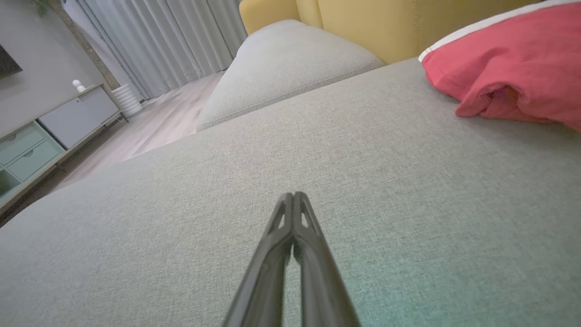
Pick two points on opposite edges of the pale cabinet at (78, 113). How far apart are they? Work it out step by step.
Physical size ≈ 32.6 cm
Endpoints: (70, 101), (90, 132)
Apparent size = √((90 − 70)² + (132 − 101)²) = 37 px
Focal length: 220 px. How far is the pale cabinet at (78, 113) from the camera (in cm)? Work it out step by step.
Depth = focal length × physical size ÷ apparent size = 220 × 32.6 ÷ 37 = 193.8 cm
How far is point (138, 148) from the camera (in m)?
1.772
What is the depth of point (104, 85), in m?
2.473
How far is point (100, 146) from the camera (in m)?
2.270
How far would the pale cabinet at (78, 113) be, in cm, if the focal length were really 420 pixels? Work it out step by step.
Depth = focal length × physical size ÷ apparent size = 420 × 32.6 ÷ 37 = 370.1 cm
